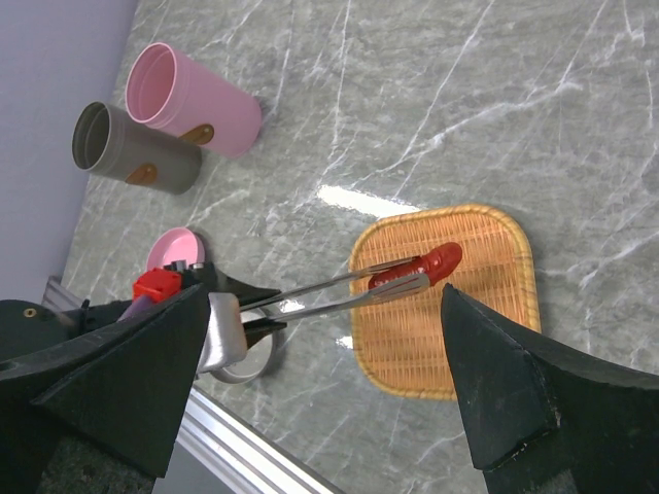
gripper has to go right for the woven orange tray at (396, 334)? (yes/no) Yes
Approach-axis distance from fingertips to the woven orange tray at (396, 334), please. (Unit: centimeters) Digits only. 13.5
